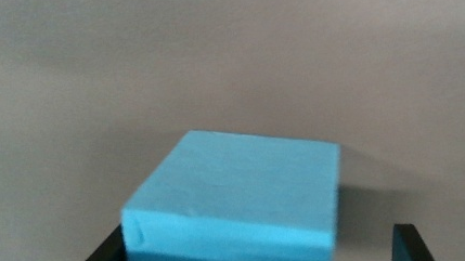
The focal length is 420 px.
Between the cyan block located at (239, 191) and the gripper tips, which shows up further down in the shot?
In the shot, the gripper tips appear further down.
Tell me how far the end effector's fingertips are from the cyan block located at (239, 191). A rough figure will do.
Around 0.05 meters to the cyan block located at (239, 191).
